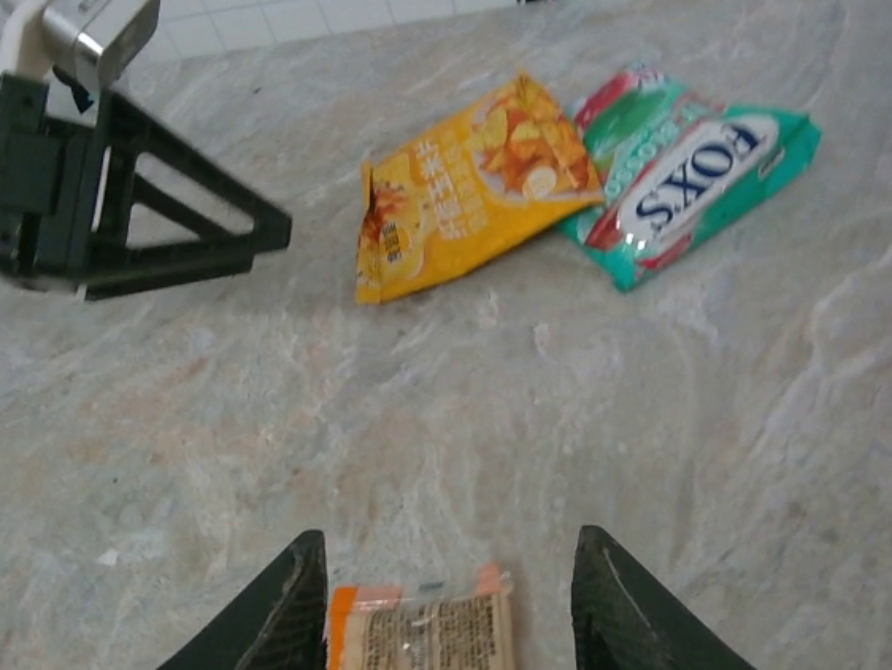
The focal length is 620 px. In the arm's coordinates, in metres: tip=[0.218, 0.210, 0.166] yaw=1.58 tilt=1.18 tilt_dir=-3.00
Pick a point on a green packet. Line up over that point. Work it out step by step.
Green packet: pixel (684, 161)
Where the gripper would land: below the picture
Gap right in the picture ≈ 0.088 m
Gap up in the picture ≈ 0.239 m
Picture right, in the arm's axes = (cos(yaw), sin(yaw)) = (cos(1.58), sin(1.58)) = (-0.009, 1.000)
Picture up, in the arm's axes = (-sin(yaw), cos(yaw)) = (-1.000, -0.009)
Move = gap right × picture right + gap up × picture up = 0.088 × (-0.009, 1.000) + 0.239 × (-1.000, -0.009) = (-0.240, 0.086) m
New position = tip + move = (0.218, 0.210) + (-0.240, 0.086) = (-0.022, 0.296) m
Distance to move = √((-0.240)² + 0.086²) = 0.255 m
Lined up before moving (within 0.02 m)? 0.255 ≥ 0.02, so no
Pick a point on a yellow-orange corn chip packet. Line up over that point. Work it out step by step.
Yellow-orange corn chip packet: pixel (499, 172)
Where the gripper would land: below the picture
Gap right in the picture ≈ -0.007 m
Gap up in the picture ≈ 0.273 m
Picture right, in the arm's axes = (cos(yaw), sin(yaw)) = (cos(1.58), sin(1.58)) = (-0.009, 1.000)
Picture up, in the arm's axes = (-sin(yaw), cos(yaw)) = (-1.000, -0.009)
Move = gap right × picture right + gap up × picture up = -0.007 × (-0.009, 1.000) + 0.273 × (-1.000, -0.009) = (-0.273, -0.009) m
New position = tip + move = (0.218, 0.210) + (-0.273, -0.009) = (-0.055, 0.201) m
Distance to move = √((-0.273)² + (-0.009)²) = 0.273 m
Lined up before moving (within 0.02 m)? 0.273 ≥ 0.02, so no
